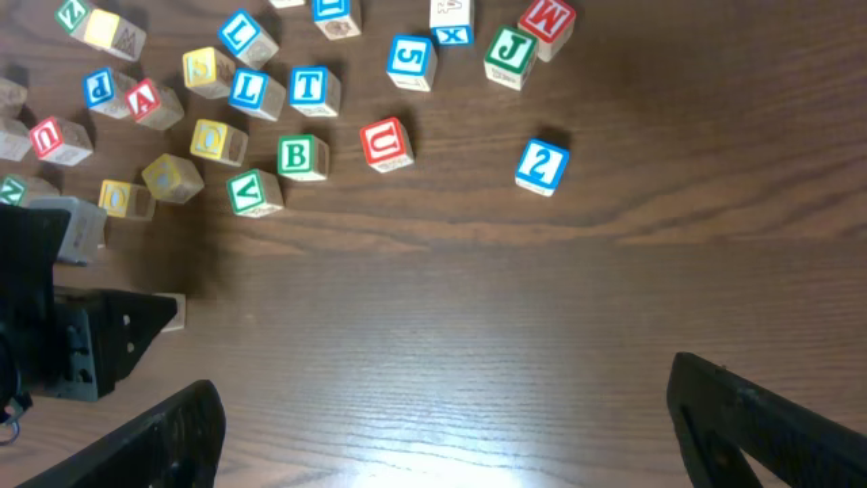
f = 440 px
Tearing strips off a print of this image starting at its bottom, which of the green block at pixel column 510, row 53 or the yellow cube at pixel column 172, row 178 is torn away first?
A. the green block B. the yellow cube
B. the yellow cube
Claim one: the yellow cube at pixel column 172, row 178 sits left of the green block at pixel column 510, row 53. Claim two: the yellow cube at pixel column 172, row 178 sits right of the green block at pixel column 510, row 53. Which claim is false, the second claim or the first claim?
A. the second claim B. the first claim
A. the second claim
Counting the green block at pixel column 510, row 53 and the yellow cube at pixel column 172, row 178, how many lie further right in the image than the yellow cube at pixel column 172, row 178: one or none?
A. one B. none
A. one
If a banner gradually covered the image from the bottom up, which of the green block at pixel column 510, row 53 or the yellow cube at pixel column 172, row 178 would be hidden first?
A. the green block B. the yellow cube
B. the yellow cube
